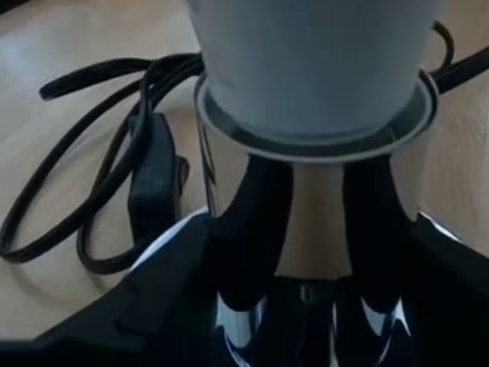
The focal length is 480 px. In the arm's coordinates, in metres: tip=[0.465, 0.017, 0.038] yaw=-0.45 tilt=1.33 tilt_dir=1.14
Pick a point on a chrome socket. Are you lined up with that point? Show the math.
Chrome socket: pixel (306, 234)
Spot straight below the gripper: (310, 344)
Gap right in the image ≈ 0.000 m
Gap up in the image ≈ -0.020 m (measured parallel to the ground, though from here the point appears above the landing spot)
Image right, in the arm's axes = (cos(yaw), sin(yaw)) = (cos(-0.45), sin(-0.45)) = (0.900, -0.435)
Image up, in the arm's axes = (-sin(yaw), cos(yaw)) = (0.435, 0.900)
Move = gap right * image right + gap up * image up = 0.000 * (0.900, -0.435) + (-0.020) * (0.435, 0.900) = (-0.009, -0.018) m
Goal = tip + move = (0.465, 0.017) + (-0.009, -0.018) = (0.456, -0.001) m
Distance to move = sqrt((-0.009)^2 + (-0.018)^2) = 0.02012 m
Lined up (within 0.02 m)? 0.02012 >= 0.02, so no
